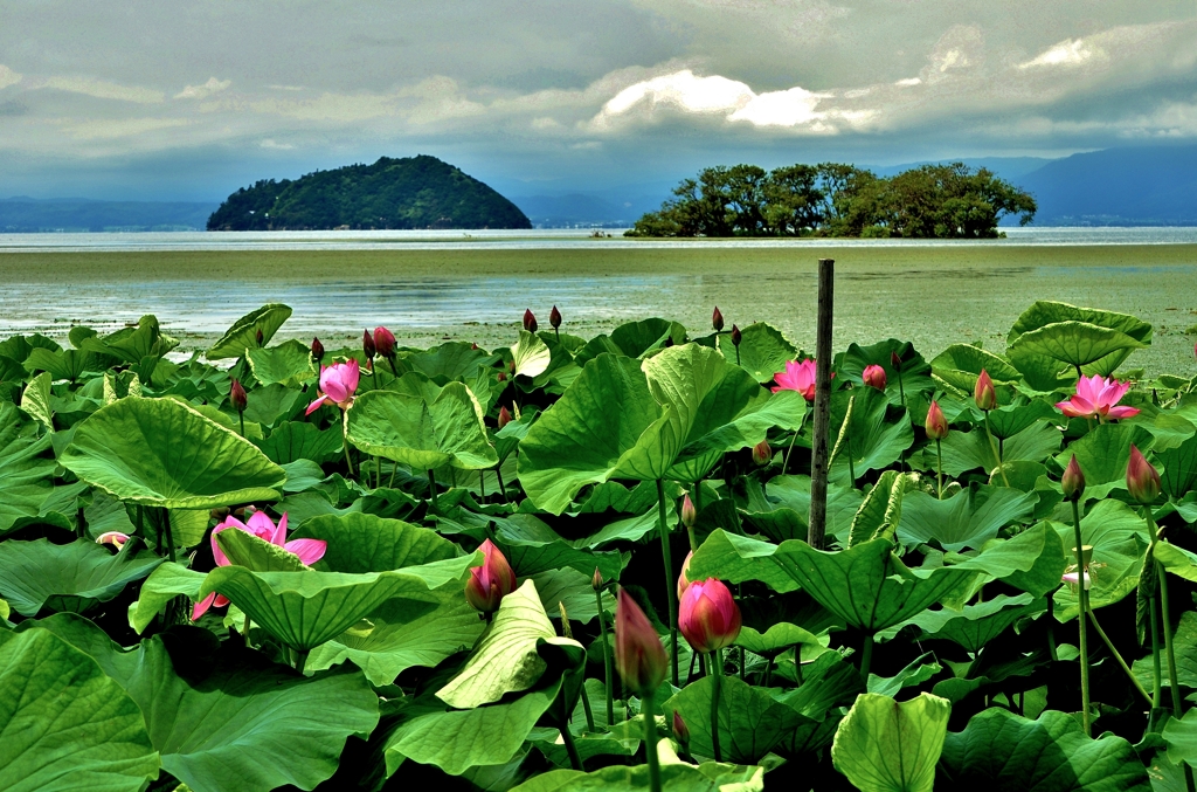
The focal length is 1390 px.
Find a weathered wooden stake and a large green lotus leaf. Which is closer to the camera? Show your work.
Weathered wooden stake: at (821, 405), depth ≈ 302.1 cm
Large green lotus leaf: at (325, 597), depth ≈ 225.3 cm
Compare the depths: 225.3 < 302.1
Closer: large green lotus leaf
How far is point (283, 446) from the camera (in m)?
4.329
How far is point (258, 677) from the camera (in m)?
2.345
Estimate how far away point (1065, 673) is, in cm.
268.6
